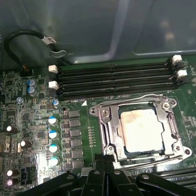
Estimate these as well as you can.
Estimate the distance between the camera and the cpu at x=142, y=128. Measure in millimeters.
173 mm

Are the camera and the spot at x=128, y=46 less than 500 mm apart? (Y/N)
Y

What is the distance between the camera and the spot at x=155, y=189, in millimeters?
104 mm

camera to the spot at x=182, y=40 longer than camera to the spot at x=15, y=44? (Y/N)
Y

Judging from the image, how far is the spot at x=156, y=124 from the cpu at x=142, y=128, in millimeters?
16 mm

